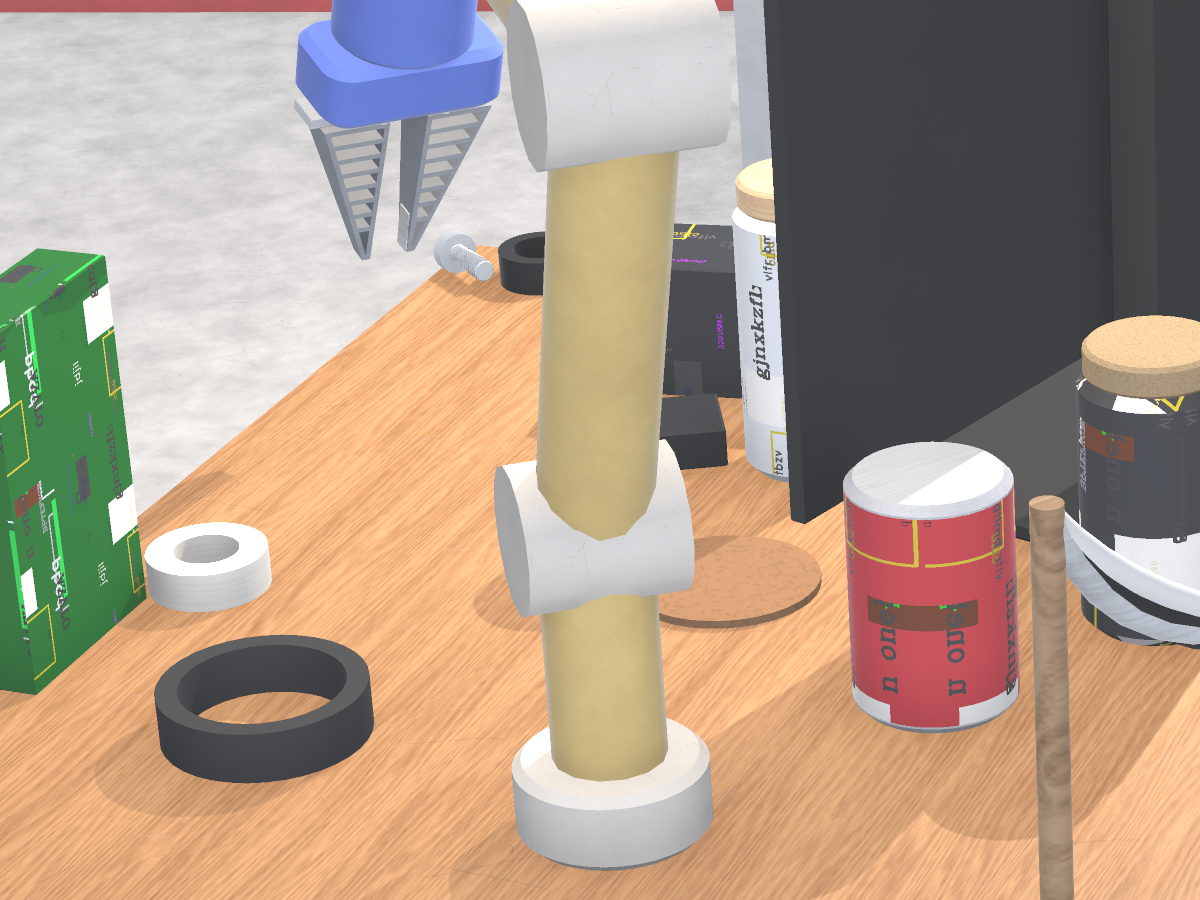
[request] Pick the farther one: the coaster near 742,583 or the bolt near 461,255.
[reply] the bolt
[request] what is distance of the point at 1135,559 to the camera
[reply] about 1.92 metres
[request] Say the depth of the point at 143,355.
[reply] about 4.31 metres
[request] How far does the bolt near 461,255 sit from the coaster near 742,583?
[reply] about 0.44 metres
[request] Depth comparison between the point at 420,554 and the point at 1198,816: which is farther?
[reply] the point at 420,554
[request] How far away from the viewer does the point at 1120,187 sit?
[reply] about 2.04 metres
